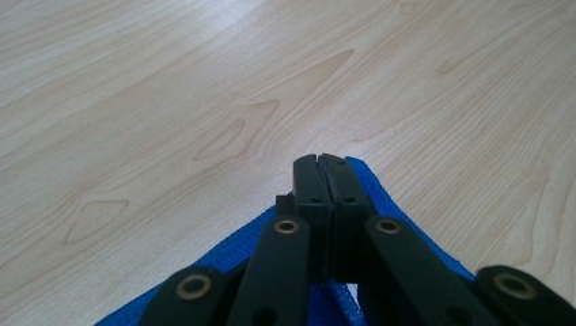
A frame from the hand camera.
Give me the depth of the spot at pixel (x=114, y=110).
I'd estimate 6.6 inches.
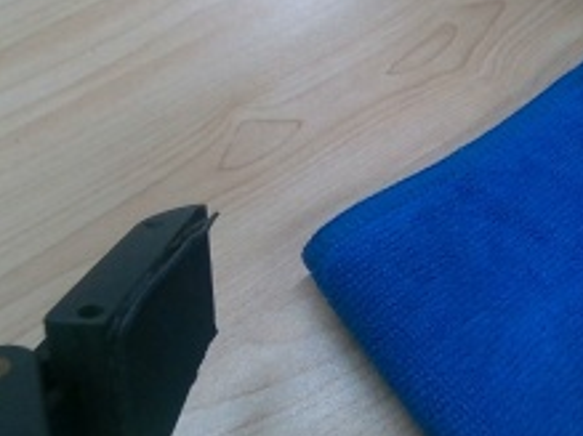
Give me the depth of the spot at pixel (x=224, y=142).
I'd estimate 7.5 inches.
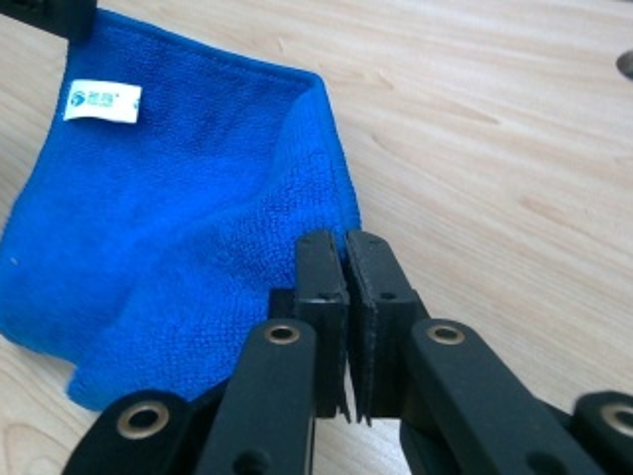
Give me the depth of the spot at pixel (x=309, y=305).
I'd estimate 3.0 inches.
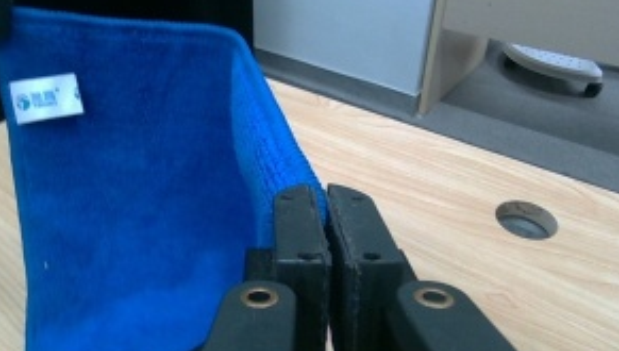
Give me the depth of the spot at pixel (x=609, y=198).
I'd estimate 17.2 inches.
